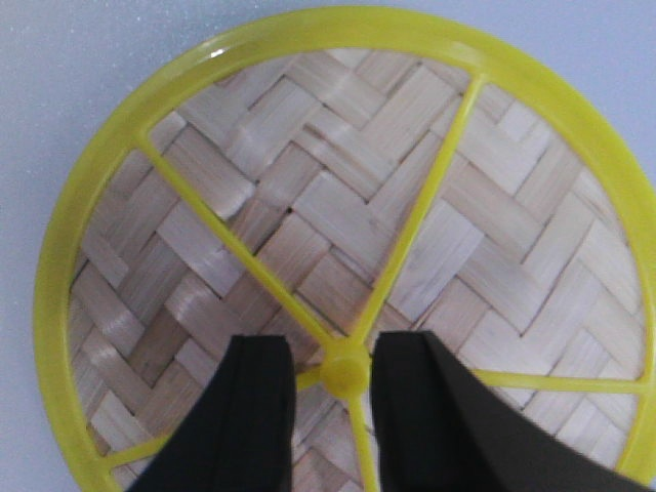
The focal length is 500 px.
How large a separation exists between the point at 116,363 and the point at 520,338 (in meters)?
0.13

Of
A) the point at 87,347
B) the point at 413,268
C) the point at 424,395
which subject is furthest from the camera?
the point at 87,347

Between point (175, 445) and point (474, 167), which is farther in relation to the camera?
point (474, 167)

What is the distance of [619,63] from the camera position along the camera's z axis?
0.18 meters

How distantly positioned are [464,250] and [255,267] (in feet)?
0.21

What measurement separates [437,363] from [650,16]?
0.530 ft

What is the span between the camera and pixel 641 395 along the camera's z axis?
0.16 metres

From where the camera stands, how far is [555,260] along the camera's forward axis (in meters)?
0.16

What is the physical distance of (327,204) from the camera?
154 mm

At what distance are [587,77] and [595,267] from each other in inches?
2.79

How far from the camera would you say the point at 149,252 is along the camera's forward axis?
0.537 ft

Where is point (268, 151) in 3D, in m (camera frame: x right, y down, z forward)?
(-0.018, -0.026, 0.158)

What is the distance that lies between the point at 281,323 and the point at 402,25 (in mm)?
103

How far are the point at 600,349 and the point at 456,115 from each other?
3.40 inches

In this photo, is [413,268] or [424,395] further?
[413,268]

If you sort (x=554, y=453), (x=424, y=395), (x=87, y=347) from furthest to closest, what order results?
1. (x=87, y=347)
2. (x=424, y=395)
3. (x=554, y=453)

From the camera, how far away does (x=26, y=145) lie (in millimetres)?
194

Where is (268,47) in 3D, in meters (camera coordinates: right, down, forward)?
(-0.018, -0.061, 0.165)

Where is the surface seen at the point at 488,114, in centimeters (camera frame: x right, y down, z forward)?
(5.2, -3.8, 16.0)

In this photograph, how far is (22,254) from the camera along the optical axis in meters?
0.20

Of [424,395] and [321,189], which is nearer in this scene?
[424,395]

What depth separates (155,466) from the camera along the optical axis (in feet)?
0.24

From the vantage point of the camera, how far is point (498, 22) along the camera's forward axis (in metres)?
0.18
